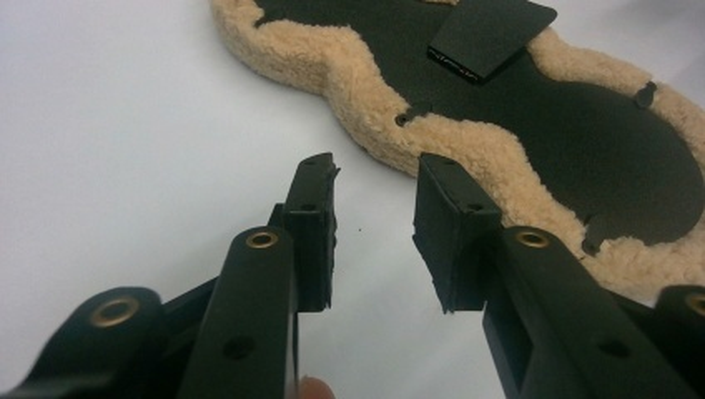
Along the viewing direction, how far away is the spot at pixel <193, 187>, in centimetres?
16.5 centimetres

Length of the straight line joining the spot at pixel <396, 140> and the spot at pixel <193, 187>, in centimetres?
9.5 centimetres

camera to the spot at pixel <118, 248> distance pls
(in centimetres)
14.8 centimetres

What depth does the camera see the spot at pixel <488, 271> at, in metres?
0.080 metres

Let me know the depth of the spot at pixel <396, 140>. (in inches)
6.3 inches

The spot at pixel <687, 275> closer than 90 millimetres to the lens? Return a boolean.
false

